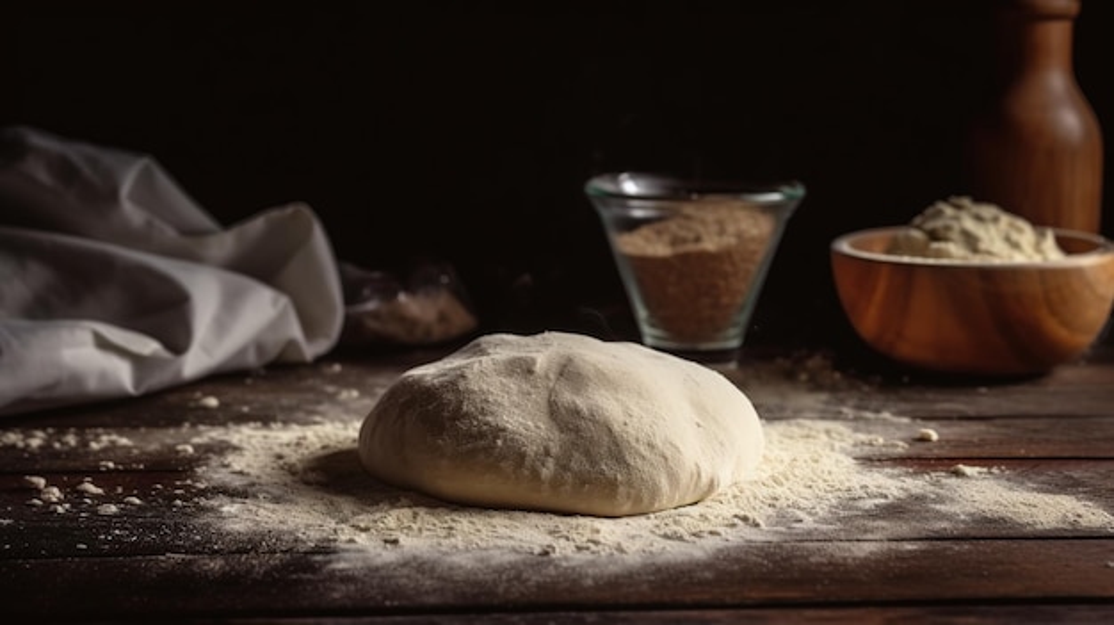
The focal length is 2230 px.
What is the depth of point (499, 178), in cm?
173.9
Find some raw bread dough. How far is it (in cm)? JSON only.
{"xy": [563, 426], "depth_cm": 119.6}
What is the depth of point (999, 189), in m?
1.58
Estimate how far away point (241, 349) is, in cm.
151.4
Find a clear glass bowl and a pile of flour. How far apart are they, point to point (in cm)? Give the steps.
Clear glass bowl: pixel (693, 255), depth ≈ 152.3 cm
Pile of flour: pixel (974, 234), depth ≈ 146.4 cm
Difference across the image ≈ 18.2 cm
Depth difference = 152.3 − 146.4 = 5.9 cm
Straight-line distance = √(difference across the image² + depth difference²) = √(18.2² + 5.9²) = 19.1 cm
